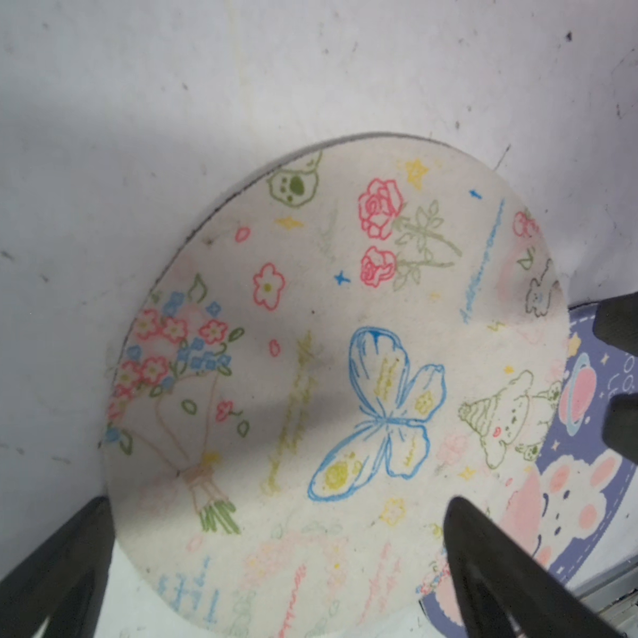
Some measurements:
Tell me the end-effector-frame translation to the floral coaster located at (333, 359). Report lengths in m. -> right by 0.015 m, up by 0.026 m, forward by 0.032 m
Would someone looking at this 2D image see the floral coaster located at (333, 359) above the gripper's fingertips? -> yes
